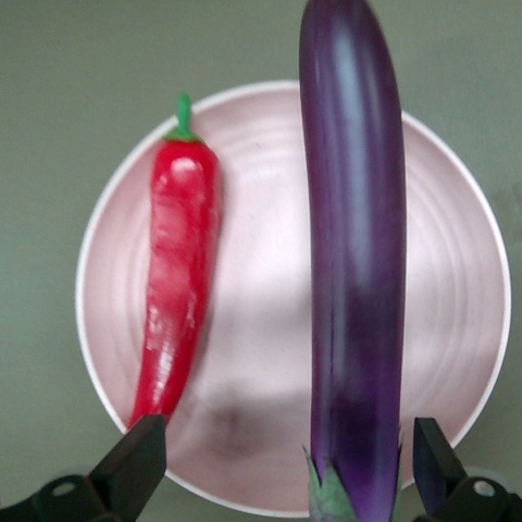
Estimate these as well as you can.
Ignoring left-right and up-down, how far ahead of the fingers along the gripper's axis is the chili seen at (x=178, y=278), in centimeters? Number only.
3.4
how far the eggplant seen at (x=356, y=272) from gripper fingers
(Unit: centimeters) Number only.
6.5
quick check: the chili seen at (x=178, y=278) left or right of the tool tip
left
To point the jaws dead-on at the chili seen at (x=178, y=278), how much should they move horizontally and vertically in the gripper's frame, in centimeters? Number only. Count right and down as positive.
[-5.3, -5.3]
